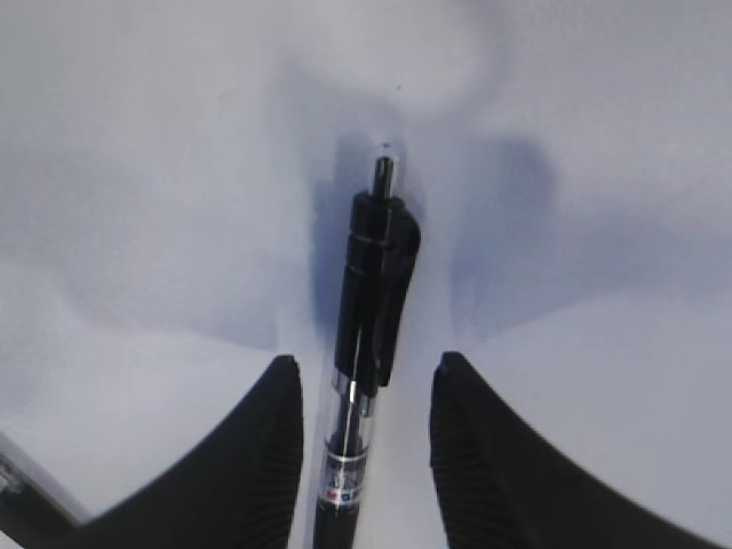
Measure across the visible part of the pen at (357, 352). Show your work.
Real size ≈ 1.5 cm
Opposite edges: (335, 349), (394, 357)
Size in pixels = √((394 - 335)² + (357 - 349)²) = 60 px
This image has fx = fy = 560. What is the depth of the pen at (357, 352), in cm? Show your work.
Distance from the camera = focal length × real size / size in pixels = 560 × 1.5 / 60 = 14.0 cm
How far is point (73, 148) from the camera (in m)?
0.125
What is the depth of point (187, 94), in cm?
12.0
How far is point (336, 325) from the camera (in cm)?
13.9
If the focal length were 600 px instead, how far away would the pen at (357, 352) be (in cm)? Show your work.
Distance from the camera = focal length × real size / size in pixels = 600 × 1.5 / 60 = 15.0 cm
